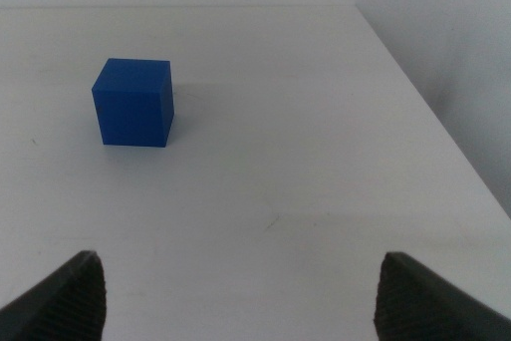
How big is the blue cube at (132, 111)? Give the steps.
Actual span ≈ 6.9 cm
Edges: (131, 145), (134, 60)
Apparent span = √((134 − 131)² + (145 − 60)²) = 85 px
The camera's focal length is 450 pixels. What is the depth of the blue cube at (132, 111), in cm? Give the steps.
Depth = focal length × actual span ÷ apparent span = 450 × 6.9 ÷ 85 = 36.5 cm
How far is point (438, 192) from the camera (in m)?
0.322
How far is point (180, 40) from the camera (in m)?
0.528
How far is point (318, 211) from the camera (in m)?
0.309
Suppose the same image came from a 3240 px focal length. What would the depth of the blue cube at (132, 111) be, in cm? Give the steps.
Depth = focal length × actual span ÷ apparent span = 3240 × 6.9 ÷ 85 = 263.0 cm
